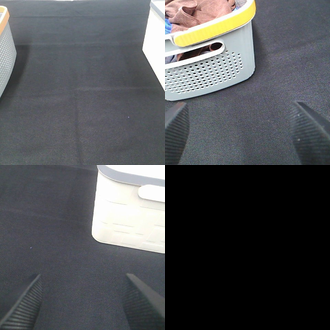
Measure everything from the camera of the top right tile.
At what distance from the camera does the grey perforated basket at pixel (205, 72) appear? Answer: 0.367 metres
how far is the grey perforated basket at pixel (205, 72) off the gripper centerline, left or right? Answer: 0.062 metres to the left
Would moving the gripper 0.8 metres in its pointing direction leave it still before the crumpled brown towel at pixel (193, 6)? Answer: no
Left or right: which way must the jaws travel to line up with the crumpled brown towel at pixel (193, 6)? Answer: left
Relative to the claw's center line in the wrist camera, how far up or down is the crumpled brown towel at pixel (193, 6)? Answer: 0.045 metres up
